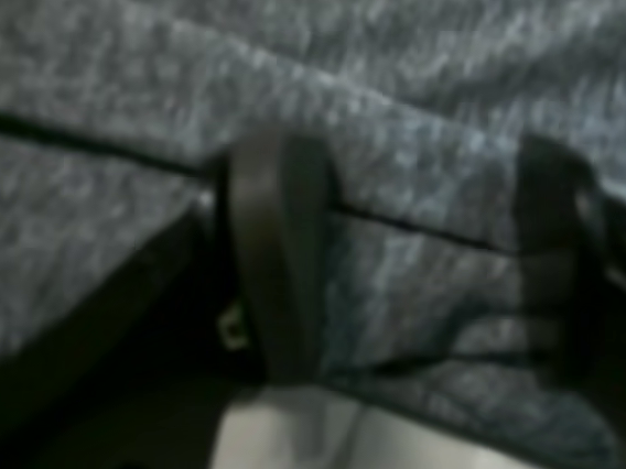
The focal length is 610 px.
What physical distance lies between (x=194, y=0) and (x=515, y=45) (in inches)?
2.55

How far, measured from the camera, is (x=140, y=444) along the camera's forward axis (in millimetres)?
76

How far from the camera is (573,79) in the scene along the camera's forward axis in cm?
11.7

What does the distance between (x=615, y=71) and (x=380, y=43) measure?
4.9 centimetres

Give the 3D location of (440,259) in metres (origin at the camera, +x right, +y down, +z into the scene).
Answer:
(0.022, 0.004, 0.101)

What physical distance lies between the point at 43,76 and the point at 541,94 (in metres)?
0.093

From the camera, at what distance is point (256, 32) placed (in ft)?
0.406

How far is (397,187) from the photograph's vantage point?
4.06 inches

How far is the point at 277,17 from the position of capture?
123mm

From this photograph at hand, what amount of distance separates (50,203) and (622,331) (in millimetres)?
96

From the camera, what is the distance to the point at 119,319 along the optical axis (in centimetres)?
7.5

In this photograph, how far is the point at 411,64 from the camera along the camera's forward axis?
120 mm

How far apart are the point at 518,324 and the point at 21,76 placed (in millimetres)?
97

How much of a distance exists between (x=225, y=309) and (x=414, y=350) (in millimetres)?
33

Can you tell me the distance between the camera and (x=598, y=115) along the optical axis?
4.60 inches

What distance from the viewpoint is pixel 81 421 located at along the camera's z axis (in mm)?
67

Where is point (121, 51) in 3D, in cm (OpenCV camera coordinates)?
(-3.2, -3.1, 11.0)

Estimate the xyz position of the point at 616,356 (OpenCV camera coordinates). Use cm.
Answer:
(4.2, 1.7, 7.8)
